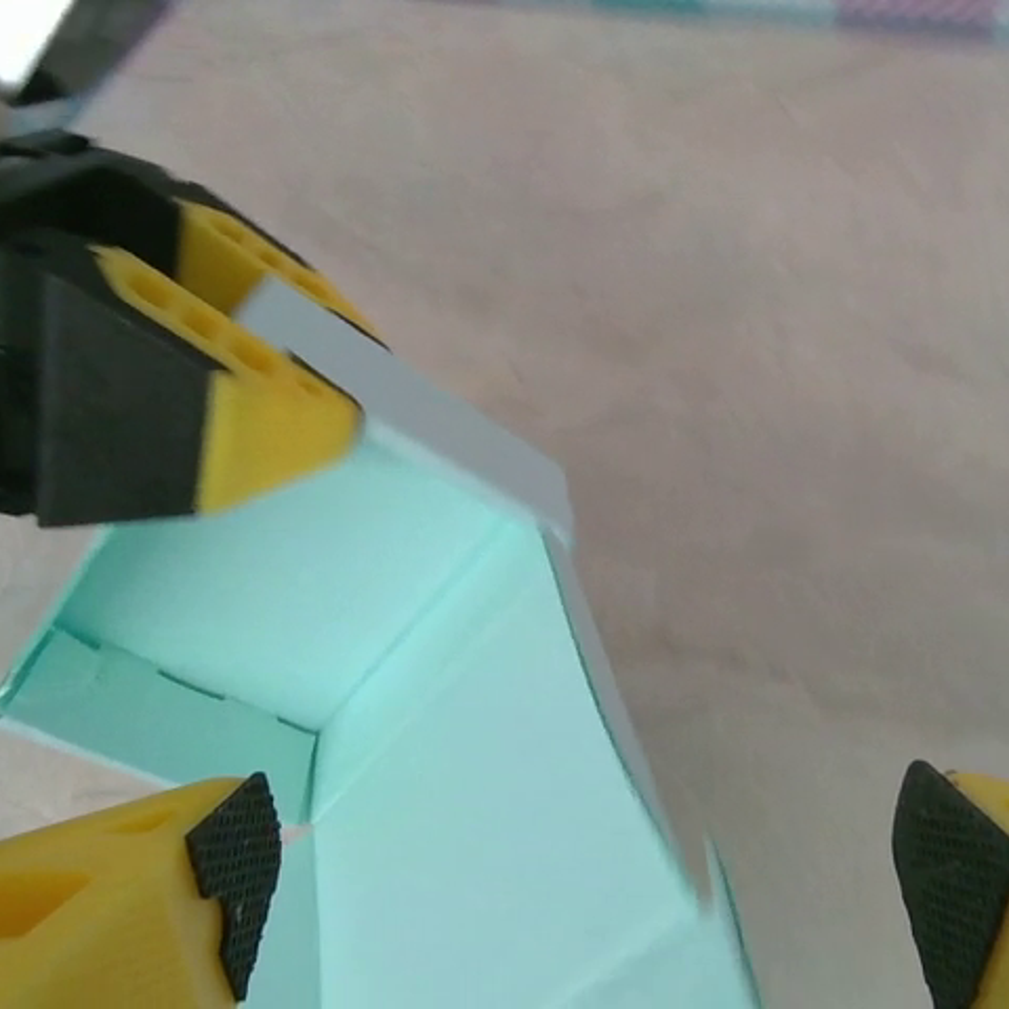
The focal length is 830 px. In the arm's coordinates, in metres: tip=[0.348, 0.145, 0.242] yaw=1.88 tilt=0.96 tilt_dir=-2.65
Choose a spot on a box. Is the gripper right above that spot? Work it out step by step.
Box: at (459, 717)
Spot straight below the gripper: (692, 868)
Gap right in the picture: about -0.070 m
Gap up in the picture: about 0.046 m
Picture right, in the arm's axes = (cos(yaw), sin(yaw)) = (cos(1.88), sin(1.88)) = (-0.304, 0.953)
Picture up, in the arm's axes = (-sin(yaw), cos(yaw)) = (-0.953, -0.304)
Move = gap right * picture right + gap up * picture up = -0.070 * (-0.304, 0.953) + 0.046 * (-0.953, -0.304) = (-0.023, -0.081) m
Goal = tip + move = (0.348, 0.145) + (-0.023, -0.081) = (0.325, 0.064) m
Distance to move = sqrt((-0.023)^2 + (-0.081)^2) = 0.084 m
Lined up (within 0.02 m)? 0.084 >= 0.02, so no
